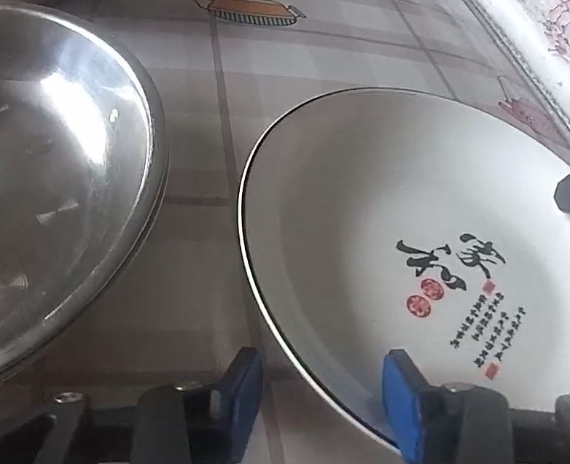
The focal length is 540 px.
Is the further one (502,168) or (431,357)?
(502,168)

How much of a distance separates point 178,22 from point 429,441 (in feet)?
0.919

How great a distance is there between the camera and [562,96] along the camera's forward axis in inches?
14.63

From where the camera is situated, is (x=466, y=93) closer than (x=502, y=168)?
No

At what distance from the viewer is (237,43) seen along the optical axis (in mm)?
301

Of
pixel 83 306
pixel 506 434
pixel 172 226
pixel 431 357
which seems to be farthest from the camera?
pixel 172 226

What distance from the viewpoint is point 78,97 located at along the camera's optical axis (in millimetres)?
209

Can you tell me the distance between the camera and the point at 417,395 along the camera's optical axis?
0.104 m

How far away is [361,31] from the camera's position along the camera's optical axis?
349 mm

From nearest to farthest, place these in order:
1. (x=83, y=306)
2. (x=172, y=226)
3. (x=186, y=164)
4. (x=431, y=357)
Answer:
(x=83, y=306), (x=431, y=357), (x=172, y=226), (x=186, y=164)

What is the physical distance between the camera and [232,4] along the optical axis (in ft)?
1.097

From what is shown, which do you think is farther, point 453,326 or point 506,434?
point 453,326

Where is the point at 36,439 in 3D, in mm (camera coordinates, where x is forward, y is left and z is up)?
(80, 42, -34)

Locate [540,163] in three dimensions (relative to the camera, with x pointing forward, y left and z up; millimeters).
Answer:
(243, -124, 34)

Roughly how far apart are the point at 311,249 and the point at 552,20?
331 millimetres

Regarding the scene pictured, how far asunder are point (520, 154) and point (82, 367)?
214mm

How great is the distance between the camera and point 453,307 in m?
0.200

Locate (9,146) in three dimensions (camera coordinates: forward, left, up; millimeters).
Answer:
(206, 116, 36)

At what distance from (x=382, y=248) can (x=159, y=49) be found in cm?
16.6

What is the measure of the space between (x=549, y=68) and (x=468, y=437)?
1.274 feet

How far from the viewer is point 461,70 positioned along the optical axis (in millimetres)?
347

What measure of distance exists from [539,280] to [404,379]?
137 millimetres

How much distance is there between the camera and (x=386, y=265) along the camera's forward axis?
0.206 meters
